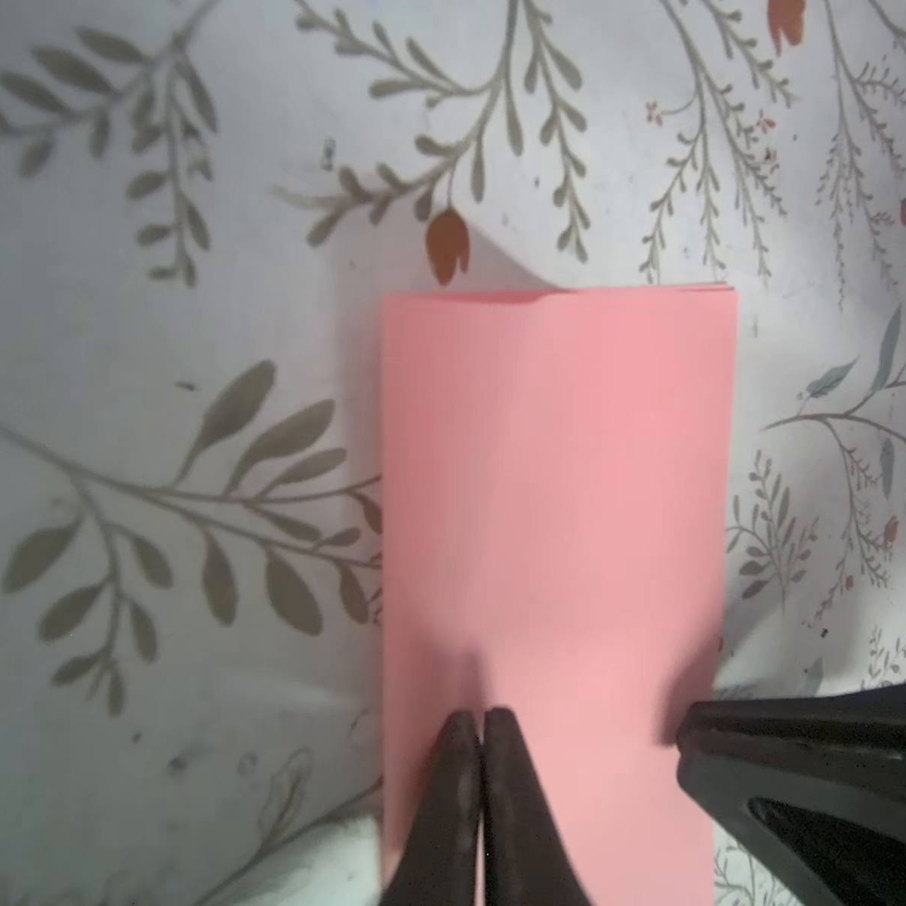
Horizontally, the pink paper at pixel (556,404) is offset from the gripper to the right.
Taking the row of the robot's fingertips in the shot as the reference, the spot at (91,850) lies below it.
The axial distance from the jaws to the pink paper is 2.7 cm.
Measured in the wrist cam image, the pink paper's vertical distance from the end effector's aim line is 5.2 cm up.
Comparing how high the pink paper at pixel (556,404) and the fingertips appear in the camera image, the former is higher.
